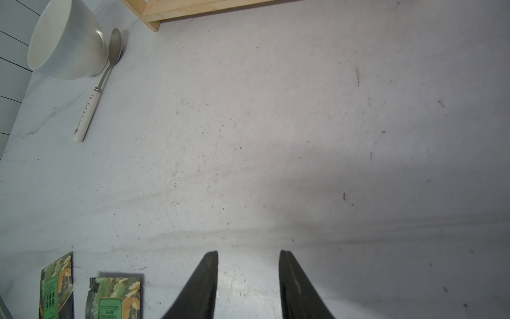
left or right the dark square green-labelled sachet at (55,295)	Left.
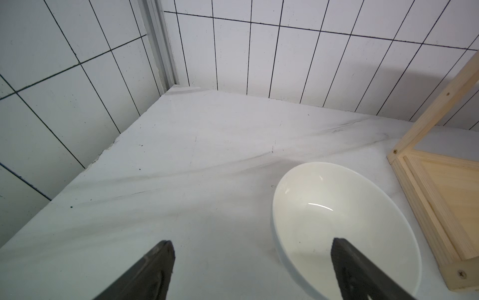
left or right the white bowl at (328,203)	Right.
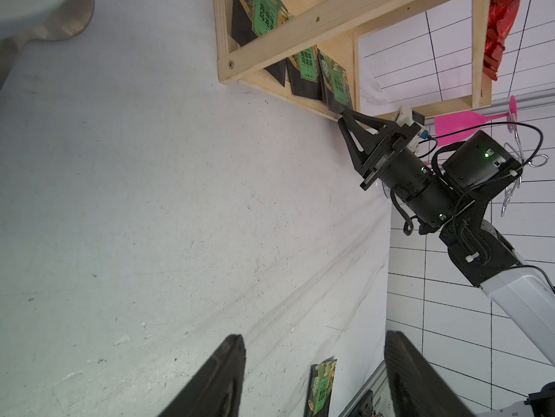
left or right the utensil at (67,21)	Left.
